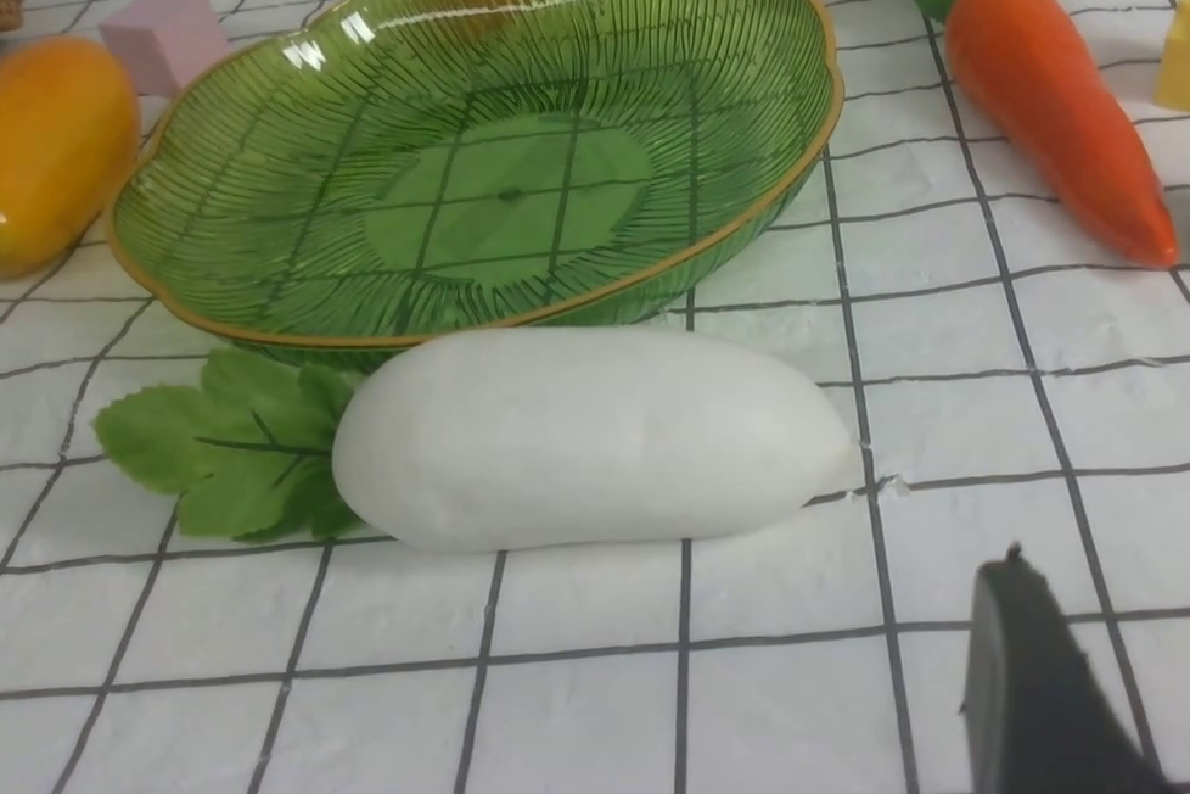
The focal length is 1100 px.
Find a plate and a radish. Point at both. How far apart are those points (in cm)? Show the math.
Plate: at (484, 156), depth ≈ 42.9 cm
Radish: at (533, 436), depth ≈ 25.3 cm
Difference across the image ≈ 10.9 cm
Depth difference = 42.9 - 25.3 = 17.6 cm
Straight-line distance = sqrt(difference across the image^2 + depth difference^2) = sqrt(10.9^2 + 17.6^2) = 20.7 cm
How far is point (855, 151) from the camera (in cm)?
39.4
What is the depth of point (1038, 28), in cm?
36.4
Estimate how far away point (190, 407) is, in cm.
27.8
